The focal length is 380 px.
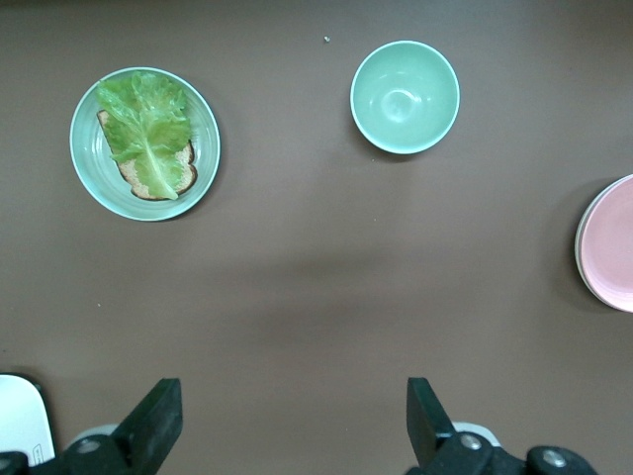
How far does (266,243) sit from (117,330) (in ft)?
0.843

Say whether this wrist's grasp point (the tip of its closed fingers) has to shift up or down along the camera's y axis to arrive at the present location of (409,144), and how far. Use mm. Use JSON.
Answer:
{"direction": "up", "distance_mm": 188}

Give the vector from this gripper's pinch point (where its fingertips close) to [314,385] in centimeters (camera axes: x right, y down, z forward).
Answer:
(0.2, 15.2, 40.5)

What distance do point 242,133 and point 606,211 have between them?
51.6 cm

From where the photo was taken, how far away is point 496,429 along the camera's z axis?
57.8cm

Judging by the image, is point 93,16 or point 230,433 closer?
point 93,16

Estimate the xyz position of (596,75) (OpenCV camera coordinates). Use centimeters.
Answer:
(37.6, -22.5, 51.6)

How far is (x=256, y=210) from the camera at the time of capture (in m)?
0.538

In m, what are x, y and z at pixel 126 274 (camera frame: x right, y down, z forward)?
(-0.279, 0.047, 0.550)

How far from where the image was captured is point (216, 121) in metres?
0.523

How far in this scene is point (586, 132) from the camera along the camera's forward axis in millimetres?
525

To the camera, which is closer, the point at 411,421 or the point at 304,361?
the point at 411,421

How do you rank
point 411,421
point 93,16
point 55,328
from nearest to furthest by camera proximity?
point 411,421, point 93,16, point 55,328

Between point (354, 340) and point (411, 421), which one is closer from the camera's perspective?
point (411, 421)

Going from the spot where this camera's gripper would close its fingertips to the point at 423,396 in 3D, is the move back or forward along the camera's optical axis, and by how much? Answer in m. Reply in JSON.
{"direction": "back", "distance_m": 0.033}

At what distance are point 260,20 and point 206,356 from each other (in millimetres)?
477

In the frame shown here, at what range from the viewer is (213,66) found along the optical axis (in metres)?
0.515

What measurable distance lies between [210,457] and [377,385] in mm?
281

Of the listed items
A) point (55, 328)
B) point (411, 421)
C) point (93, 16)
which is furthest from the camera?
point (55, 328)

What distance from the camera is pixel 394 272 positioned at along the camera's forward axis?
54.8cm

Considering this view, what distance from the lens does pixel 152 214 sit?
1.714ft

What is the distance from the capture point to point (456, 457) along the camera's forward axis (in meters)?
0.098

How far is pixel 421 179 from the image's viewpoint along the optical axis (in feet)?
1.747

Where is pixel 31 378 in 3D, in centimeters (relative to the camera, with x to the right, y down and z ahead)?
(-43.3, 20.5, 57.0)

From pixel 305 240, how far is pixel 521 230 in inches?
12.12

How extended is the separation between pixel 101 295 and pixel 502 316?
1.923 ft

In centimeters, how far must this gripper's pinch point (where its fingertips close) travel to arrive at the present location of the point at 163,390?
5.4
